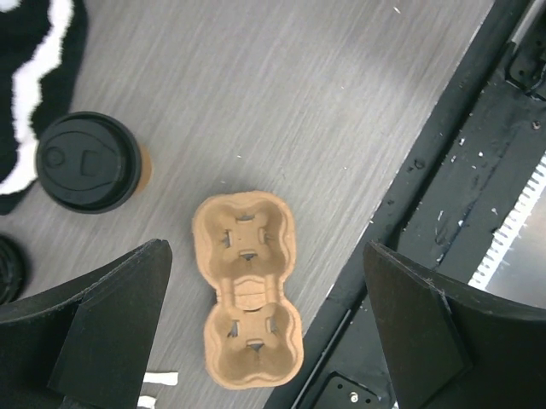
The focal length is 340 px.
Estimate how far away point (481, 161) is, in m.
0.403
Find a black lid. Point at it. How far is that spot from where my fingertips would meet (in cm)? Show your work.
Where the fingertips would meet: pixel (266, 247), depth ≈ 14.9 cm
Black lid: pixel (88, 157), depth ≈ 27.9 cm
Forward = object depth − fingertip depth = 27.9 − 14.9 = 13.0 cm
Right of the fingertips ≈ -15.2 cm
Down from the fingertips ≈ -6.0 cm
Straight-line distance = √(forward² + right² + down²) = √(13.0² + (-15.2)² + (-6.0)²) = 20.9 cm
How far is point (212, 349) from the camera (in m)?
0.354
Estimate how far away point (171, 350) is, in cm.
39.5
